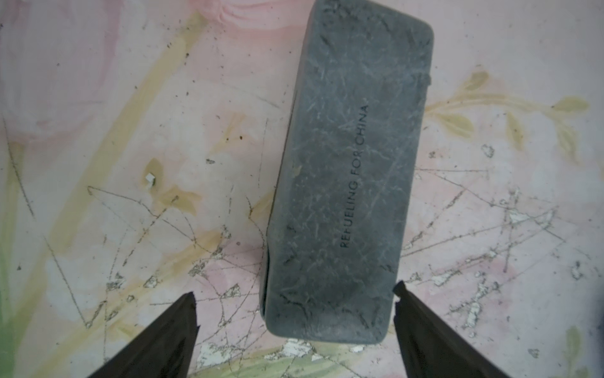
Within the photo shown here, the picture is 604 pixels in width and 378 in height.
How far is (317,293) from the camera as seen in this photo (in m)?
0.11

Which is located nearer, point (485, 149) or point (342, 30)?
point (342, 30)

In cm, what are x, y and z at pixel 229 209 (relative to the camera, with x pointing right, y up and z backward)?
(-4.5, -1.2, -13.3)

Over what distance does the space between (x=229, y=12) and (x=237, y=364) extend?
0.674 ft

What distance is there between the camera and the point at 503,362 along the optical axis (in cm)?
16.1

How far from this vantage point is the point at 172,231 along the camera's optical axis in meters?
0.13

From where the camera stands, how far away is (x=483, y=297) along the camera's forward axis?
15.6cm

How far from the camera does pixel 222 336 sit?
0.14 m

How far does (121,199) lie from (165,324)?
8.9 centimetres

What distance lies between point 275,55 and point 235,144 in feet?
0.19

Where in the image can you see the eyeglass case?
(345, 183)

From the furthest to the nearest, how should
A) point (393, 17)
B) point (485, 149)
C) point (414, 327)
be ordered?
point (485, 149) > point (393, 17) > point (414, 327)

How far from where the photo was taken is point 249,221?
0.441ft

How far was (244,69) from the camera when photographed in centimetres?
12.8

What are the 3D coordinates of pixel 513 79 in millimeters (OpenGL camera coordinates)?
(145, 70, -149)

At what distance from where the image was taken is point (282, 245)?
0.335 ft

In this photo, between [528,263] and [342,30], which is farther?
[528,263]

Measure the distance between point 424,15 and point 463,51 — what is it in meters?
0.03
